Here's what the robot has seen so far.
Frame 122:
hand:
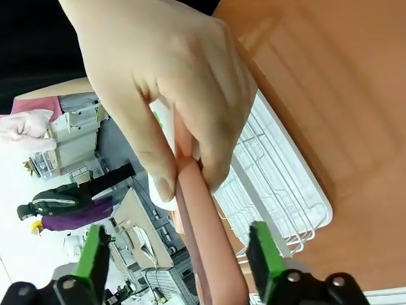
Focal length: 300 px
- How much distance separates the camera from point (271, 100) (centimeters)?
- 53 cm.
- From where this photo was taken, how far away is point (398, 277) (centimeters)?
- 40 cm.
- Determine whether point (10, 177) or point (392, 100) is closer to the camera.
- Point (392, 100).
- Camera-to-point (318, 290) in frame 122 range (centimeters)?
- 10 cm.
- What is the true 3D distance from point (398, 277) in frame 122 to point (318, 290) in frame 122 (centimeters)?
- 44 cm.
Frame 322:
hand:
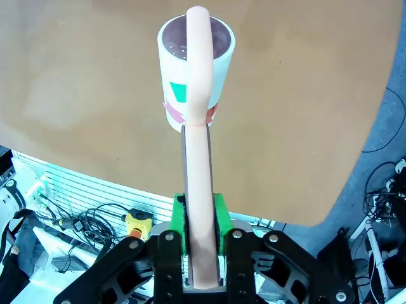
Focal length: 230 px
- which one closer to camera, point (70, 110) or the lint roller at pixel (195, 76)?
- The lint roller at pixel (195, 76).
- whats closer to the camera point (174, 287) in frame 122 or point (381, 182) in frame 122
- Point (381, 182) in frame 122.
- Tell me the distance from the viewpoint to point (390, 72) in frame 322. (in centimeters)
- 28 cm.
